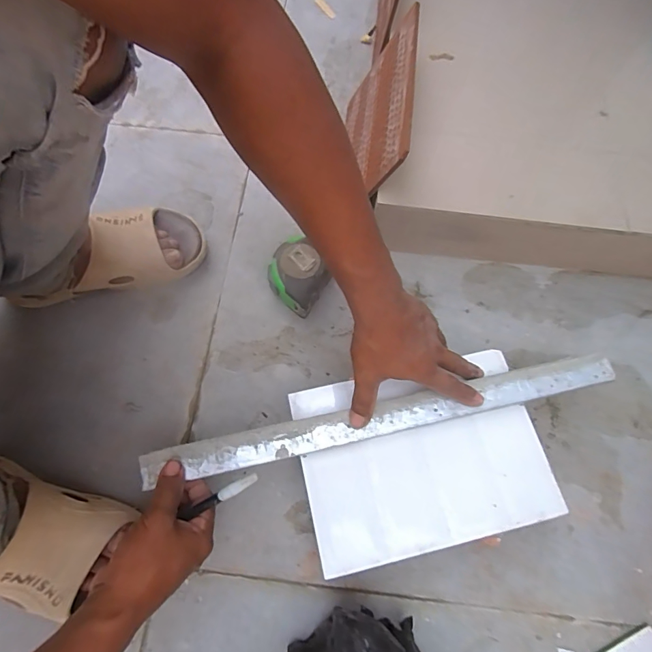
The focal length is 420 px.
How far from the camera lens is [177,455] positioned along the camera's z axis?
41.2cm

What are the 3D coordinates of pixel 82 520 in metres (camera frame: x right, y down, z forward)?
(-0.238, 0.190, 0.408)

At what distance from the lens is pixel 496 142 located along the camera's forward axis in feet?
1.806

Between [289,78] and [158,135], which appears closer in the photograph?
[289,78]

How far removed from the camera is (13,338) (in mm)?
540

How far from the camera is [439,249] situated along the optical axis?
57.3cm

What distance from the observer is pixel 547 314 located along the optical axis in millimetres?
554

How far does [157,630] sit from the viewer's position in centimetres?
42.6

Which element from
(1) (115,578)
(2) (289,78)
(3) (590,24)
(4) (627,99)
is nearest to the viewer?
(2) (289,78)

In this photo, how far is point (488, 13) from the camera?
640 mm

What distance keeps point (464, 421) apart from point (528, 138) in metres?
0.388

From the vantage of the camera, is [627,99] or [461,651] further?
[627,99]

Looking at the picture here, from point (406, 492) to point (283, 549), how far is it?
0.493ft

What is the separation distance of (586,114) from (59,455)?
2.619 feet

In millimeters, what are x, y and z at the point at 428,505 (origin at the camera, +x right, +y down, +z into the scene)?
(103, 180, 418)

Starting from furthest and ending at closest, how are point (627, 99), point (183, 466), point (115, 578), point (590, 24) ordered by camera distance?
point (590, 24) > point (627, 99) > point (183, 466) > point (115, 578)

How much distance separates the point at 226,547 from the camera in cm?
45.5

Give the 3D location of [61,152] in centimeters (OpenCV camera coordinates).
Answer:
(-17.6, -11.5, 27.7)

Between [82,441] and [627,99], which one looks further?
[627,99]

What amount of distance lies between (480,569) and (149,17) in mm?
543

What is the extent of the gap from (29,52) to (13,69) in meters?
0.012

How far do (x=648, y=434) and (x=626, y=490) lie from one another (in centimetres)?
7.5

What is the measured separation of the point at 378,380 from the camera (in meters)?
0.400
